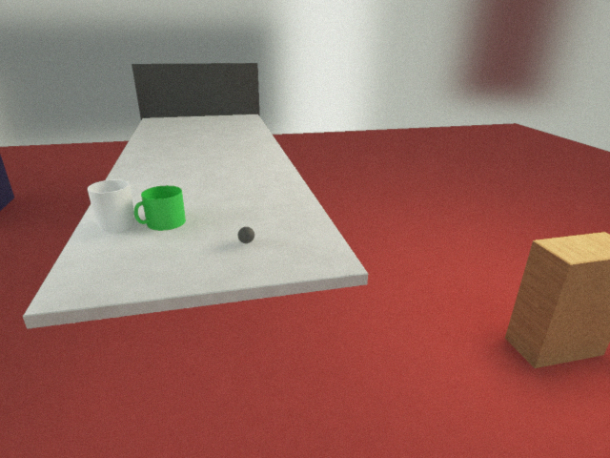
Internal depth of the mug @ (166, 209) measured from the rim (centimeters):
8
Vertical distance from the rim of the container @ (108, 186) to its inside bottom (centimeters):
10
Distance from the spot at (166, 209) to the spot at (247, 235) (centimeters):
22
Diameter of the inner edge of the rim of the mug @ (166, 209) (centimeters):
9
